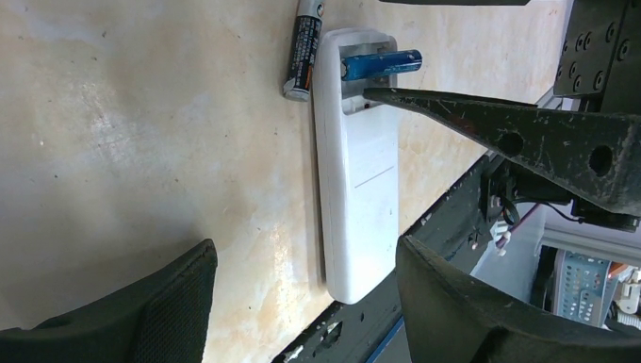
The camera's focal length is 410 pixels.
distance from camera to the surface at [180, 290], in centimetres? About 10.1 centimetres.
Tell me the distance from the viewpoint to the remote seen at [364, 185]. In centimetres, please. About 19.8 centimetres.
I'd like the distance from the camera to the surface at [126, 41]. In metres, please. About 0.114 metres.
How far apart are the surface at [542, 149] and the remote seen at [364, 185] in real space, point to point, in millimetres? About 90 millimetres.
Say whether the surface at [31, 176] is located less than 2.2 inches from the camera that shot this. No.
